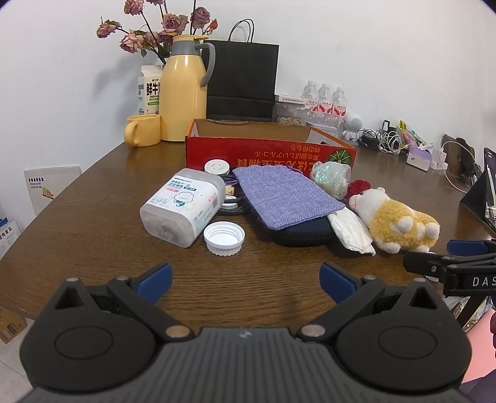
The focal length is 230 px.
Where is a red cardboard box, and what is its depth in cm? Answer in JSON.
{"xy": [240, 143], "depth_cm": 37.8}
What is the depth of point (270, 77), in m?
0.675
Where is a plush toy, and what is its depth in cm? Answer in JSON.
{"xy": [396, 227], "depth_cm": 22.0}
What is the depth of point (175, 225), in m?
0.214
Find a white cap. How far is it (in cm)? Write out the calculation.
Location: (224, 237)
Edge pixels: (204, 238), (244, 238)
Size in pixels = 244 - 204 = 40 px
Physical size ≈ 4.0 cm
Depth = focal length · physical size / size in pixels = 230 · 4.0 / 40 = 23.0 cm
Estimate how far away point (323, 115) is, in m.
0.817
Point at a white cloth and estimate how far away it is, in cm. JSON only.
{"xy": [347, 224], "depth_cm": 24.3}
